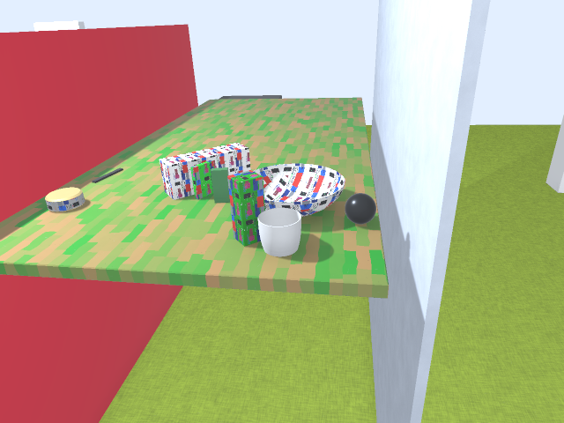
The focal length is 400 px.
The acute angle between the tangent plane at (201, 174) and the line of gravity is 0 deg.
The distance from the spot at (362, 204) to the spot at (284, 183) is 26.9 centimetres.
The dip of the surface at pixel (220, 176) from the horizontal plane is 90 deg.
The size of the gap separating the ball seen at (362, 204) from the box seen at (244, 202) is 17.6 centimetres.
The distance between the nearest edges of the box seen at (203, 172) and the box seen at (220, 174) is 4.0 centimetres.
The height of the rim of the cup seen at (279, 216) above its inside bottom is 6.0 centimetres.
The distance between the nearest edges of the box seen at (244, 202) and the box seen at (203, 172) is 23.2 centimetres.
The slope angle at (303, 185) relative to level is 37 deg.
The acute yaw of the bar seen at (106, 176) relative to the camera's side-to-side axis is 69 deg.
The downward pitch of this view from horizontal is 26 deg.
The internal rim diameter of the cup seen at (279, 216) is 7.9 centimetres.
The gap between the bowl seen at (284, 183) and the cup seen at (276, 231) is 2.9 centimetres.
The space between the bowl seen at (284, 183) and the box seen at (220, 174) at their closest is 3.6 centimetres.
